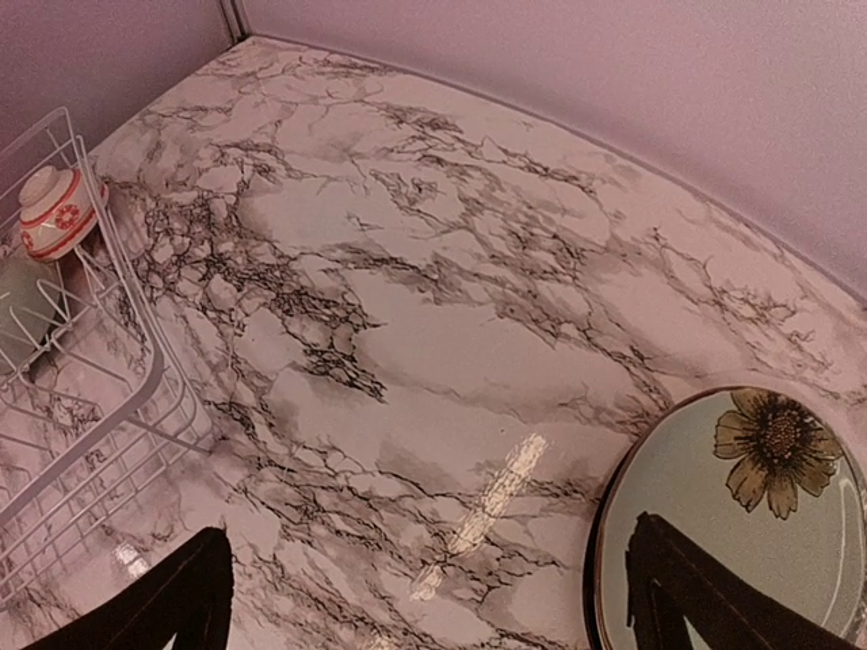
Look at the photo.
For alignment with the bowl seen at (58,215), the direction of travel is left.
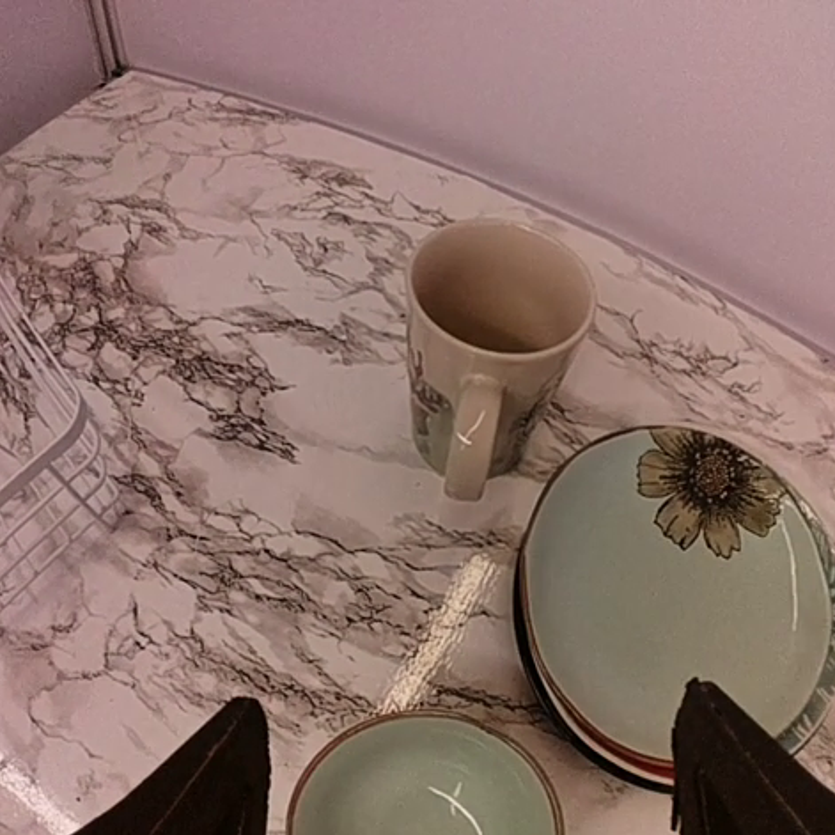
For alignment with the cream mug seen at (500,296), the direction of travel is right.
